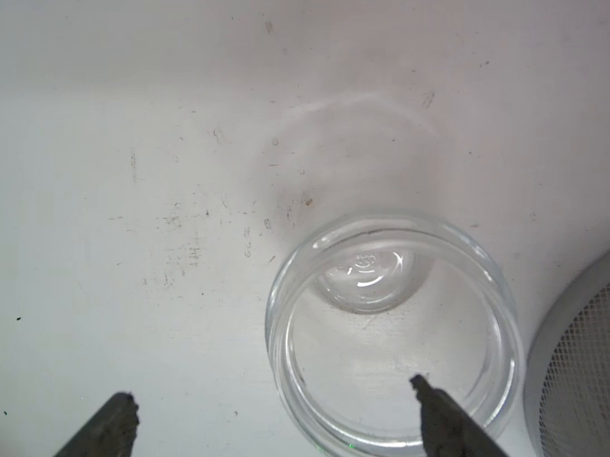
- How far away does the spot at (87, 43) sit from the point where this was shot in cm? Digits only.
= 20.5
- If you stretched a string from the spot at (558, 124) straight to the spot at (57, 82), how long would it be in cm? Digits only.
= 28.1
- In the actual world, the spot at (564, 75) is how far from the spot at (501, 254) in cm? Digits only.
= 9.1
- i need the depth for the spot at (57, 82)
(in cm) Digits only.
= 21.2
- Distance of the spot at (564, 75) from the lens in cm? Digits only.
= 19.2
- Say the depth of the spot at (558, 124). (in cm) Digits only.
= 19.7
